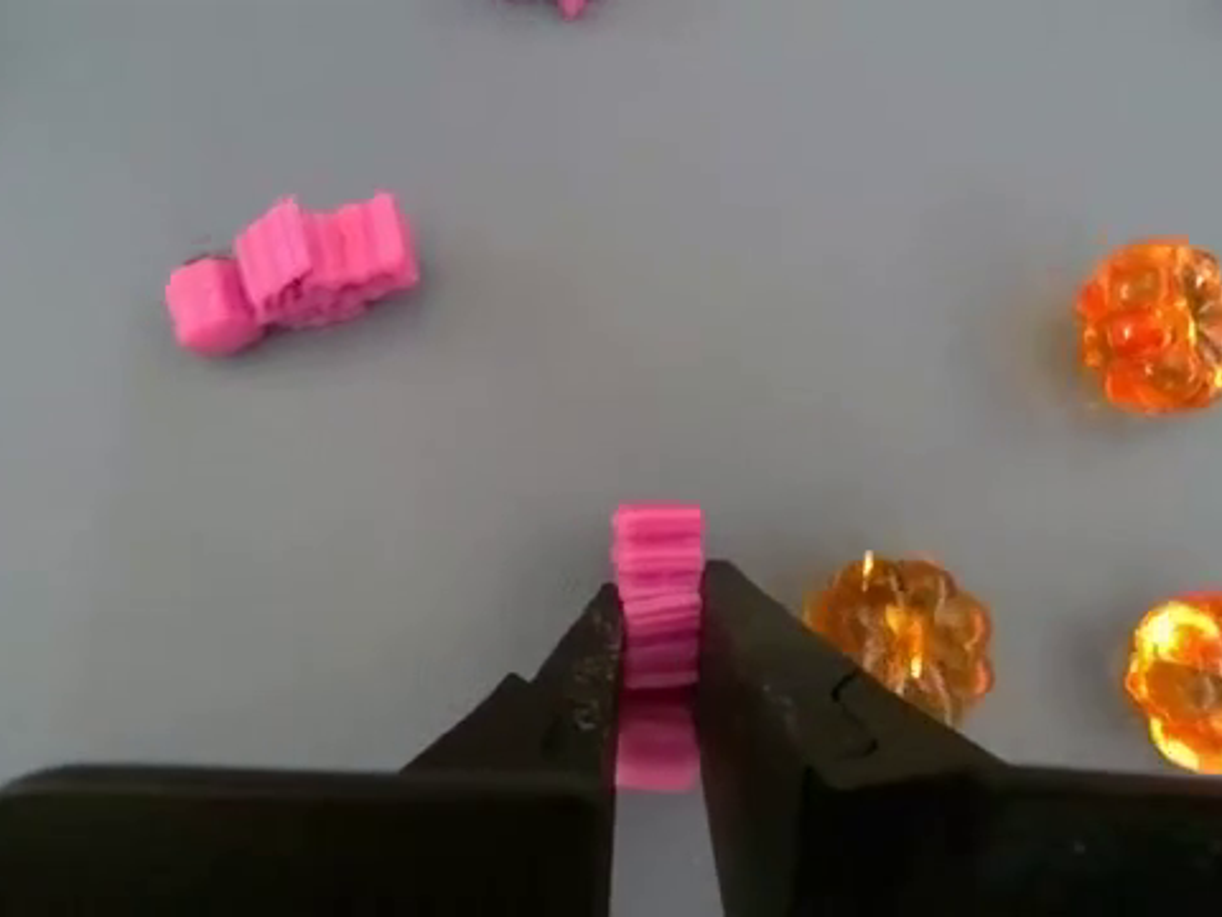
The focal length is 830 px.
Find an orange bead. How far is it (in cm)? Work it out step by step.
Pixel: (1157, 304)
Edges: (1148, 240), (1170, 412)
Apparent size = sqrt((1170 - 1148)**2 + (412 - 240)**2) = 173 px
Physical size ~ 2.3 cm
Distance = focal length * physical size / apparent size = 830 * 2.3 / 173 = 11.0 cm
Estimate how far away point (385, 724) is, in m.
0.11
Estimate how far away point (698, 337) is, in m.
0.12
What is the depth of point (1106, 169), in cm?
12.3
